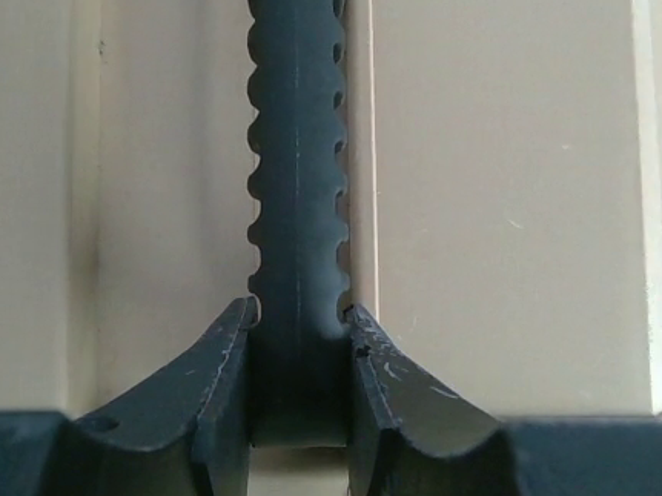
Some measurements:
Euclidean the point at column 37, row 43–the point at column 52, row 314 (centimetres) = 7.5
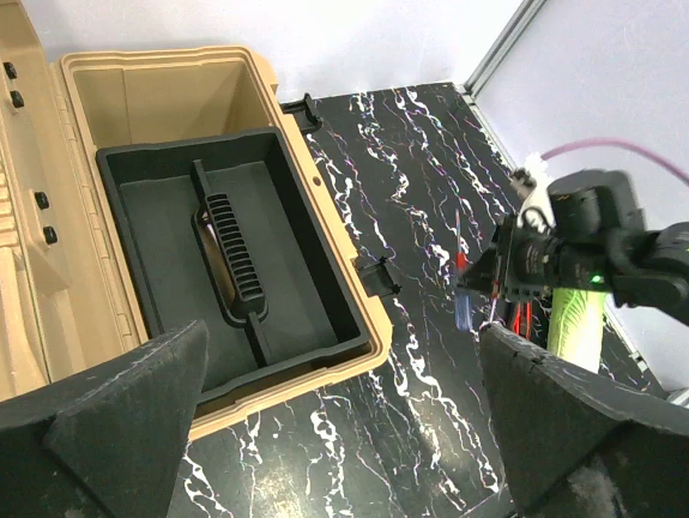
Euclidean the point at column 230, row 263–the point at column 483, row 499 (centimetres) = 46.7
